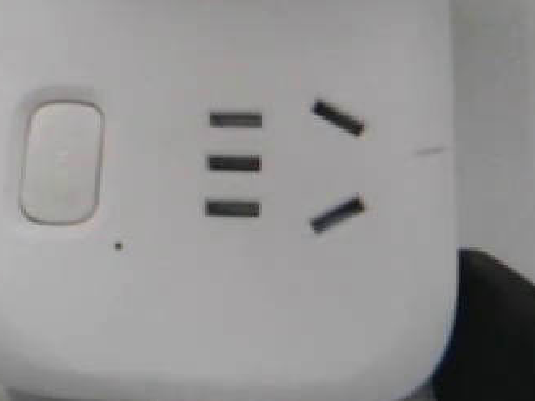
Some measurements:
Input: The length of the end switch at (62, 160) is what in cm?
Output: 1.8 centimetres.
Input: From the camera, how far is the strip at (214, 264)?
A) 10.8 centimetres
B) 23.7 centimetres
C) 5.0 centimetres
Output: A)
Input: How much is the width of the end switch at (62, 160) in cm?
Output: 1.1 centimetres.
